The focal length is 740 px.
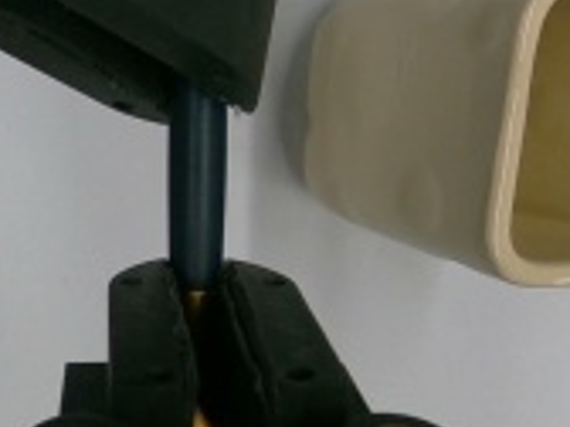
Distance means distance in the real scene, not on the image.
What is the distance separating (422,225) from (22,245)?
133 millimetres

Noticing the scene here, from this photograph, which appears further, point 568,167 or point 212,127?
point 568,167

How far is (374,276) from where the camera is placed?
0.32 meters

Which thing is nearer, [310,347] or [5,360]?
[310,347]

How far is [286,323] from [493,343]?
0.938 ft

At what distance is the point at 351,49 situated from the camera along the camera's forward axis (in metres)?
0.25

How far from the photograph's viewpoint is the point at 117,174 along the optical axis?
0.851 ft

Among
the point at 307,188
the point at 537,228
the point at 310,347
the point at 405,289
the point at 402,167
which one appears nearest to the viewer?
the point at 310,347

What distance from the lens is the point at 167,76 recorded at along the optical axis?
89 mm

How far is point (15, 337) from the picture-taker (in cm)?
25.4

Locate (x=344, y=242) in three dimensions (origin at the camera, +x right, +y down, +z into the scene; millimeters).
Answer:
(22, 12, 307)

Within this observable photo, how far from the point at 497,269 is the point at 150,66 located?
0.448ft

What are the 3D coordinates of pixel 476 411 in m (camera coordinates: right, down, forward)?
(0.086, 0.092, 0.358)

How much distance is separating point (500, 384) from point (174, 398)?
316 mm

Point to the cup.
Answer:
(534,110)

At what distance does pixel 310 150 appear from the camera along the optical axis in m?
0.28

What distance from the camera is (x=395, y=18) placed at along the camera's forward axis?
0.23 metres

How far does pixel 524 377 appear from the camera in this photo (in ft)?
1.20
